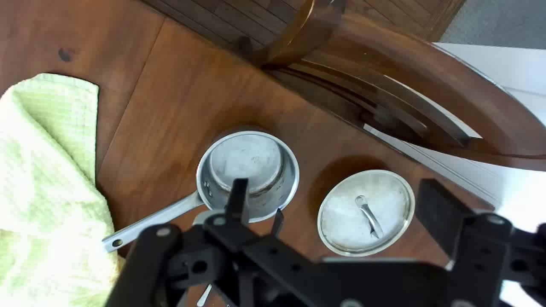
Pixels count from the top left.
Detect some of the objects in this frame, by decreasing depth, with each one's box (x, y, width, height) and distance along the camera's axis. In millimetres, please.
1. metal pot lid: [317, 170, 98, 87], 558 mm
2. metal saucepan: [102, 130, 197, 122], 550 mm
3. light green towel: [0, 74, 119, 233], 506 mm

